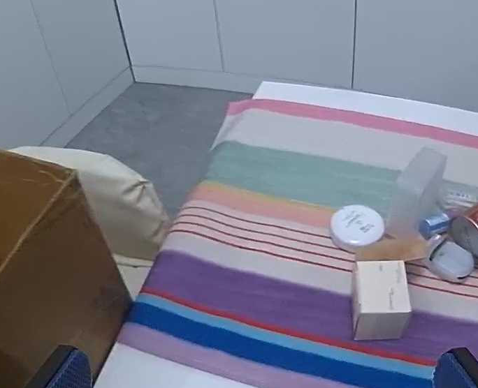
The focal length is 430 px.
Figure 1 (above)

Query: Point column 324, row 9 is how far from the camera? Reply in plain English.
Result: 121 cm or so.
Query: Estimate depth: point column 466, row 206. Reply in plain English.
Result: Roughly 44 cm from the viewpoint.
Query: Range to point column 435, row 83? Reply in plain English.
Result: Maybe 121 cm.
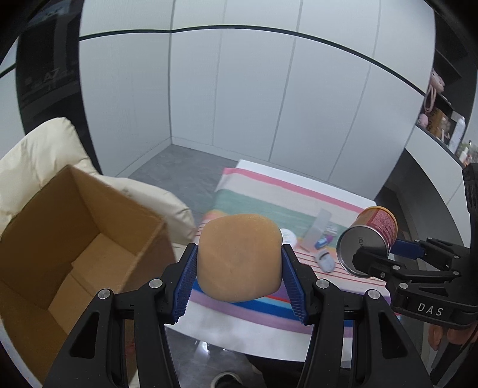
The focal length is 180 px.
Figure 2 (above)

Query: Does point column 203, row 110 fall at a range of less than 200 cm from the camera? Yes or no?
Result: Yes
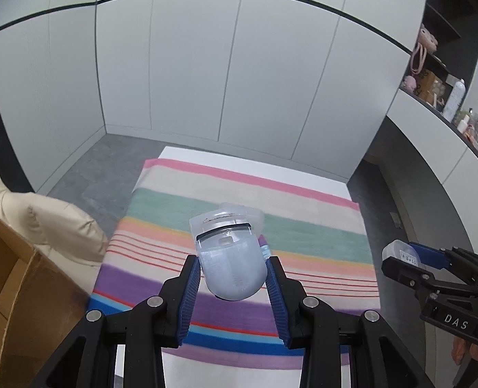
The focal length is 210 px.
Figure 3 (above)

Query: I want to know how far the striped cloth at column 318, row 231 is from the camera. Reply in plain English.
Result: Around 44 cm.
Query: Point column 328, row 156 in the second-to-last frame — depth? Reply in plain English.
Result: 113 cm from the camera.
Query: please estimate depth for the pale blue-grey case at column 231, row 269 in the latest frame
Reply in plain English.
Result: Its depth is about 11 cm.
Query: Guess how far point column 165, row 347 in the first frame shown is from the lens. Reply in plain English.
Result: I'd say 36 cm.
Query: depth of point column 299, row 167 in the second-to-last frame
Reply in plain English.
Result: Its depth is about 128 cm.
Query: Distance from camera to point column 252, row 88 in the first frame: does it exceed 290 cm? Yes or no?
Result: No
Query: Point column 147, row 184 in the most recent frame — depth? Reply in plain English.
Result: It's about 44 cm away.
